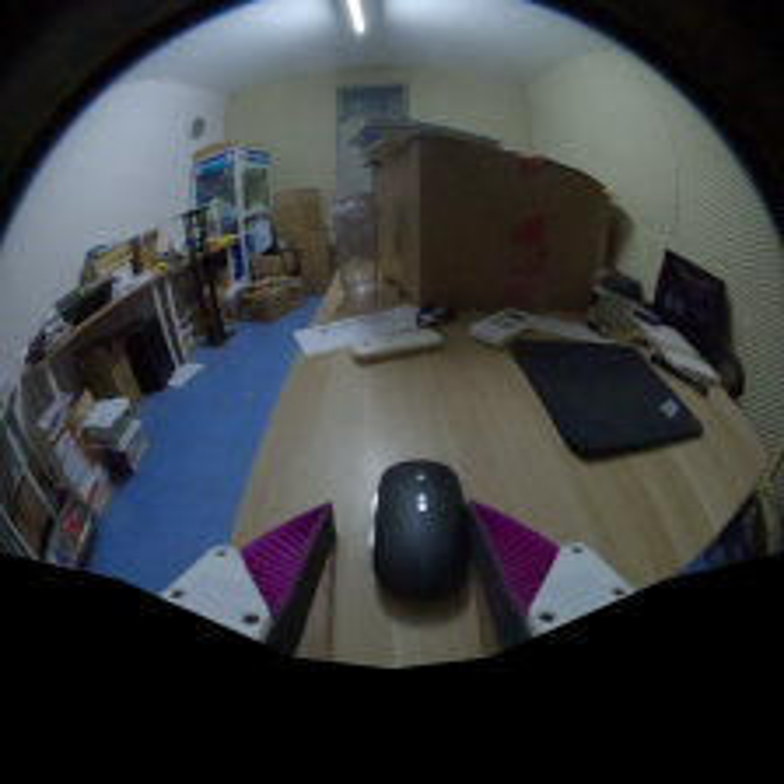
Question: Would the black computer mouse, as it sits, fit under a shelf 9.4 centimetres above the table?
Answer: Yep

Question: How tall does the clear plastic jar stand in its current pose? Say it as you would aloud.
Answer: Nineteen centimetres

